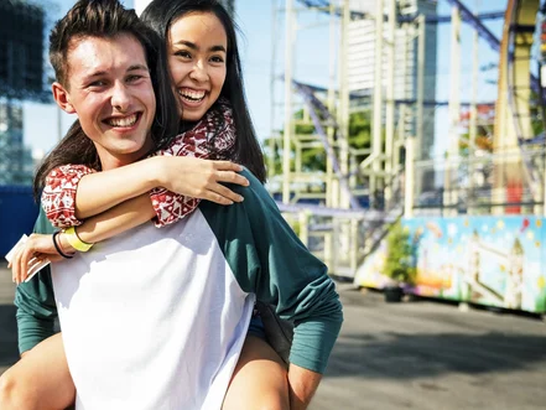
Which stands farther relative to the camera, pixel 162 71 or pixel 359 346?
pixel 359 346

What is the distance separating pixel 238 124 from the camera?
1.63 meters

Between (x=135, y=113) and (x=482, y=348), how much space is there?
731 centimetres

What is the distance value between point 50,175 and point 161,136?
0.24 metres

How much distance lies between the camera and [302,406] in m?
1.46

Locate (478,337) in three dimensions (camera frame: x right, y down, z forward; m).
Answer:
(2.47, 1.59, 8.98)

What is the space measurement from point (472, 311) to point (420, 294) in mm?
1556

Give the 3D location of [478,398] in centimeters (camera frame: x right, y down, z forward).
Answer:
(156, 146, 567)

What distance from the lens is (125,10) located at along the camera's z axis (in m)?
1.51

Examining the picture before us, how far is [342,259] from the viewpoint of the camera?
17.0 metres

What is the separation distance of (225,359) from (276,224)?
0.28 meters

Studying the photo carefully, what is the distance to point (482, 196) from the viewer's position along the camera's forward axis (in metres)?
11.9

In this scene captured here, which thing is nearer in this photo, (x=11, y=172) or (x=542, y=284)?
(x=542, y=284)

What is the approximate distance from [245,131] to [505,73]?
16.0 metres

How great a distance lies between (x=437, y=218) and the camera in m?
12.8

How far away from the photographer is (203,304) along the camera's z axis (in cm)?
143

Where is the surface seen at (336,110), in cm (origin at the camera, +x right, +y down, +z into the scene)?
(215, -321, 2565)

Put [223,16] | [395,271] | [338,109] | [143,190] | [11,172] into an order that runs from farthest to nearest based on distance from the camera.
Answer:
[11,172] > [338,109] > [395,271] > [223,16] > [143,190]

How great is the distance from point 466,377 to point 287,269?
5.45 meters

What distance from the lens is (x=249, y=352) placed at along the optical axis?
150 cm

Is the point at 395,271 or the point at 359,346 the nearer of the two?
the point at 359,346

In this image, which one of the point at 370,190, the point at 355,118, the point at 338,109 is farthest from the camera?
the point at 355,118

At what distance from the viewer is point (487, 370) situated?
678cm
